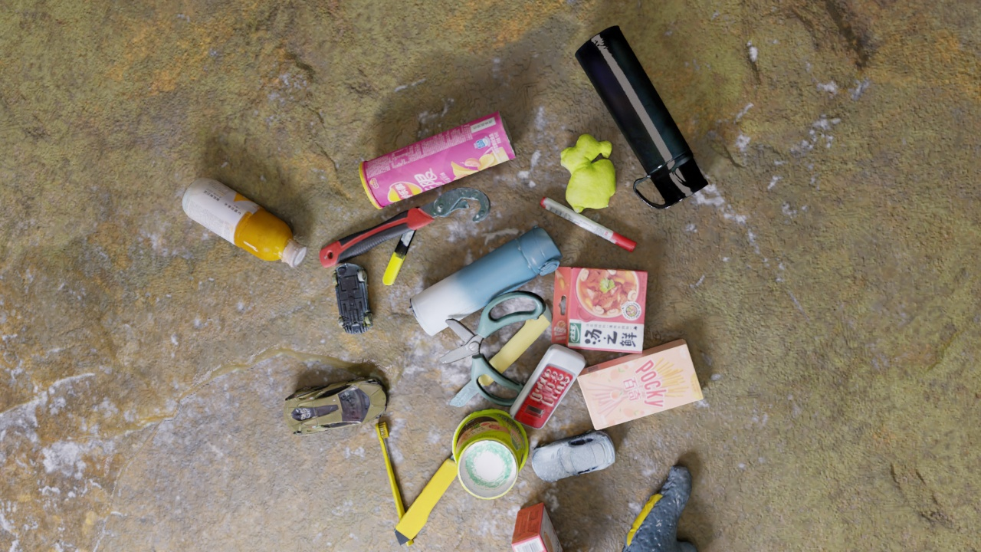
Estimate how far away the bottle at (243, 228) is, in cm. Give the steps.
Edges: (186, 189), (304, 258)
Real size parallel to the image plane ≈ 20.0 cm
Size in pixels = √((304 - 186)² + (258 - 189)²) = 137 px
Focal length ≈ 700 px
Distance from the camera = focal length × real size / size in pixels = 700 × 20.0 / 137 = 102.2 cm
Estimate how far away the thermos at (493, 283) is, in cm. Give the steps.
Edges: (417, 321), (554, 242)
Real size parallel to the image plane ≈ 22.2 cm
Size in pixels = √((554 - 417)² + (321 - 242)²) = 158 px
Distance from the camera = focal length × real size / size in pixels = 700 × 22.2 / 158 = 98.4 cm
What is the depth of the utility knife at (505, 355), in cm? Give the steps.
Edges: (507, 293), (507, 406)
Real size parallel to the image plane ≈ 16.3 cm
Size in pixels = 406 - 293 = 113 px
Distance from the camera = focal length × real size / size in pixels = 700 × 16.3 / 113 = 101.0 cm
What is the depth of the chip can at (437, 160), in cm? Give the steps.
Edges: (364, 188), (508, 134)
Real size parallel to the image plane ≈ 21.4 cm
Size in pixels = √((508 - 364)² + (188 - 134)²) = 154 px
Distance from the camera = focal length × real size / size in pixels = 700 × 21.4 / 154 = 97.3 cm
